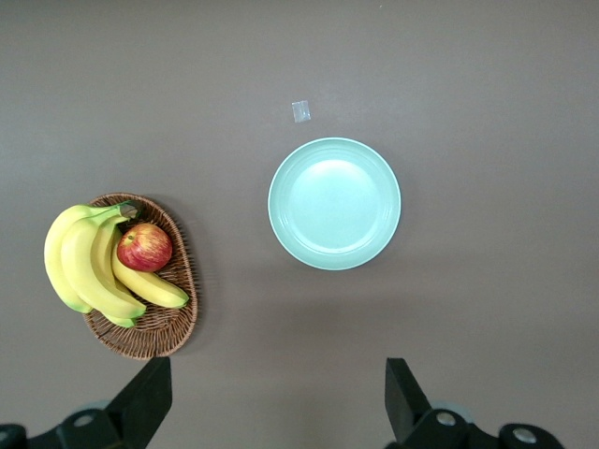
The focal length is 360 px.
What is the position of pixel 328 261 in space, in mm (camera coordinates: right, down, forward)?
(41, 51, 558)

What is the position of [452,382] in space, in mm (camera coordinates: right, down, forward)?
(242, 247, 580)

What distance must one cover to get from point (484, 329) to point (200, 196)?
0.495 metres

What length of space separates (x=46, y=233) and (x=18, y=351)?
23.6 centimetres

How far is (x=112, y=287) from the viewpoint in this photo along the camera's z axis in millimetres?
554

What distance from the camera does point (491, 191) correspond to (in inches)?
21.02

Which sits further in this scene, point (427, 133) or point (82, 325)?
point (82, 325)

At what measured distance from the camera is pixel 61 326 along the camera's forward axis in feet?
2.125

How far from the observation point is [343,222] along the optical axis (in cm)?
55.9

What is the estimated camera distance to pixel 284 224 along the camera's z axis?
56.0 centimetres

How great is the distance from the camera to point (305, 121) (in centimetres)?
55.1

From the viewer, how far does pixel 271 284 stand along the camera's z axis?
1.942 ft

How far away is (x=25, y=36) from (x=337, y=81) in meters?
0.508

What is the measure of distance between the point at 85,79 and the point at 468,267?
26.58 inches

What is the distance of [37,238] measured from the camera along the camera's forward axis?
24.73 inches

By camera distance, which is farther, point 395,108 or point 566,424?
point 566,424

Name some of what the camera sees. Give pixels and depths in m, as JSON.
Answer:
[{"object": "small pale scrap", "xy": [299, 111], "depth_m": 0.550}]
